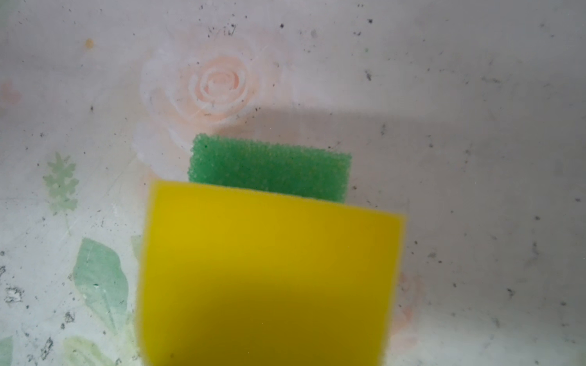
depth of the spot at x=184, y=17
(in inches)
6.4 in.
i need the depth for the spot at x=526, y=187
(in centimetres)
16.4 cm.
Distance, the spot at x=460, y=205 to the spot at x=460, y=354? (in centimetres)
7.5 cm.
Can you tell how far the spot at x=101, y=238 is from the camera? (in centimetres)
14.0 cm.
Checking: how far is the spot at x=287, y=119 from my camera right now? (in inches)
6.2 in.
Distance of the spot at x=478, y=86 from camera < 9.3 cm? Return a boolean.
False
